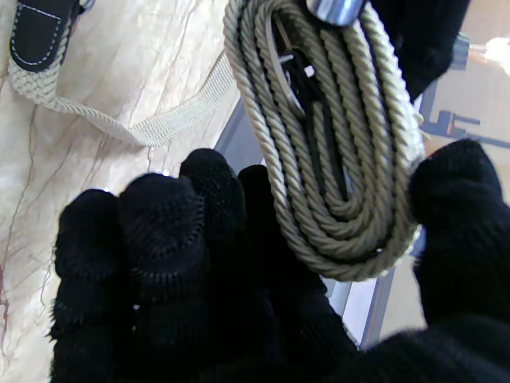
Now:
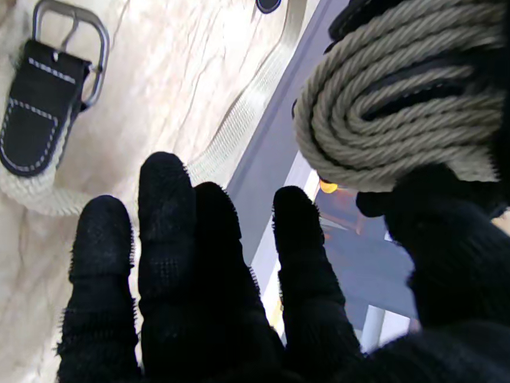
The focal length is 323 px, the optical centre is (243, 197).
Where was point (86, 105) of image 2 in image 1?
[84, 8]
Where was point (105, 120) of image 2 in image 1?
[100, 41]
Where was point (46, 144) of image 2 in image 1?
[51, 41]
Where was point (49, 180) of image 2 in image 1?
[54, 73]
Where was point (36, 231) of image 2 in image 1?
[43, 136]
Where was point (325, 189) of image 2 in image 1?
hidden
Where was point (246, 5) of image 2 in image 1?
out of view
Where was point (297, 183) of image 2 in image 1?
hidden
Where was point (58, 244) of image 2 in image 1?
[62, 153]
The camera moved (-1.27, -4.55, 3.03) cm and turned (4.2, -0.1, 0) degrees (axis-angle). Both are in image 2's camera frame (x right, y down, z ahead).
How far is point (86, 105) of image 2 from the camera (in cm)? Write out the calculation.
Match in image 1: (84, 8)
Lens distortion: small
With the camera's turn undone = (84, 8) rotated by (-4.2, 0.1, 0) degrees = (91, 39)
Shift in y = 39 − 105 = -66 px
Pixels from centre = 39 − 197 = -158 px
Depth = (focal length × move down − pixels from centre × move ahead) ÷ shift = (323 × (-4.55) − (-158) × 3.03) ÷ (-66) = (-1469.65 − (-478.74)) ÷ (-66) = -990.91 ÷ (-66) = 15.0 cm
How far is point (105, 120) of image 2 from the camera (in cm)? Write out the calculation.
Match in image 1: (100, 41)
Lens distortion: small
With the camera's turn undone = (100, 41) rotated by (-4.2, 0.1, 0) degrees = (105, 69)
Shift in y = 69 − 120 = -51 px
Pixels from centre = 69 − 197 = -128 px
Depth = (focal length × move down − pixels from centre × move ahead) ÷ shift = (323 × (-4.55) − (-128) × 3.03) ÷ (-51) = (-1469.65 − (-387.84)) ÷ (-51) = -1081.81 ÷ (-51) = 21.2 cm
